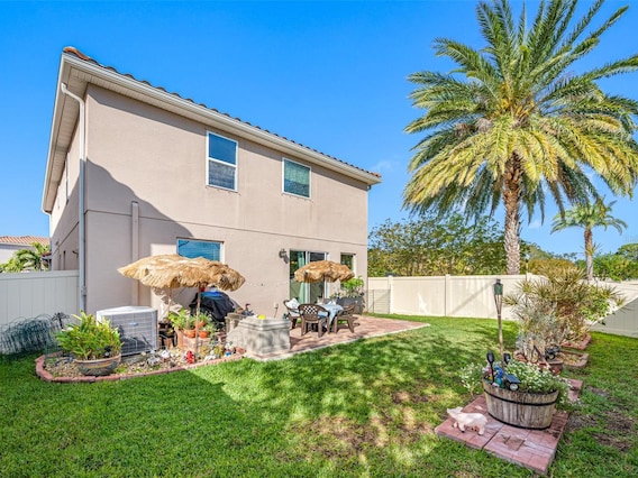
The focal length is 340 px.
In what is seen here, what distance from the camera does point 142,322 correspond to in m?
6.74

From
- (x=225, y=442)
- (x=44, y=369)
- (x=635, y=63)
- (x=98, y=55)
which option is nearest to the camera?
(x=225, y=442)

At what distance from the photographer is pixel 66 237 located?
10.4 metres

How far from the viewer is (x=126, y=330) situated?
257 inches

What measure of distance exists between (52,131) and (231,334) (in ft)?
26.9

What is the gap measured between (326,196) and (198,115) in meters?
5.91

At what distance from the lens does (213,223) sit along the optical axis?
31.6 ft

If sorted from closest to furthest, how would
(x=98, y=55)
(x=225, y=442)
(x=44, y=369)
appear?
(x=225, y=442) < (x=44, y=369) < (x=98, y=55)

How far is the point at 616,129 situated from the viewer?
36.2 feet

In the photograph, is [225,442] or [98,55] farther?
[98,55]

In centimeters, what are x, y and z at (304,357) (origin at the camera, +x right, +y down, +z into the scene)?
(-31, 251, 713)

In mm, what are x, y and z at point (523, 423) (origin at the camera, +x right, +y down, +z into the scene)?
(2377, 2151, 4030)

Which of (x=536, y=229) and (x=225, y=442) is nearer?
(x=225, y=442)

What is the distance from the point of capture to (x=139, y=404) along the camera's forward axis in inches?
178

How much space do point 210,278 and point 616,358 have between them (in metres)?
9.10

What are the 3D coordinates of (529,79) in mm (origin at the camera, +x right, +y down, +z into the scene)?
(7150, -5458, 11804)

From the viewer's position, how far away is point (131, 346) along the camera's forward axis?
657 centimetres

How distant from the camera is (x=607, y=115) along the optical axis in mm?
11892

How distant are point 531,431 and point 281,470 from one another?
115 inches

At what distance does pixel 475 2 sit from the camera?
11.6 meters

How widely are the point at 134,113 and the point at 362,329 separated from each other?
28.5 feet

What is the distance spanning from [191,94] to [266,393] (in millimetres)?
7751
